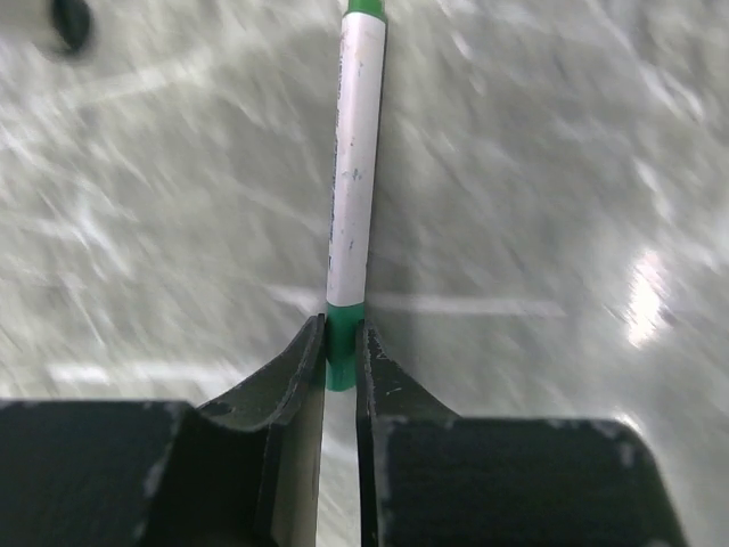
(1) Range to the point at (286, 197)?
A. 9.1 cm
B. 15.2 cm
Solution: B
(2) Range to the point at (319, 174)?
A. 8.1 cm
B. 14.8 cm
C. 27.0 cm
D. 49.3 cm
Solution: B
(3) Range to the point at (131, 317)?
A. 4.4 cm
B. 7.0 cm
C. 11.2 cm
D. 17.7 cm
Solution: D
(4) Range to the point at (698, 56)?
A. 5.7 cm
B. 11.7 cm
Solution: B
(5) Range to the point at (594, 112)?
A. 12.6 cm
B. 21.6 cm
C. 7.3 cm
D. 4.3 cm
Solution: A
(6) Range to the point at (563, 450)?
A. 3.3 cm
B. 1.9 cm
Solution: A
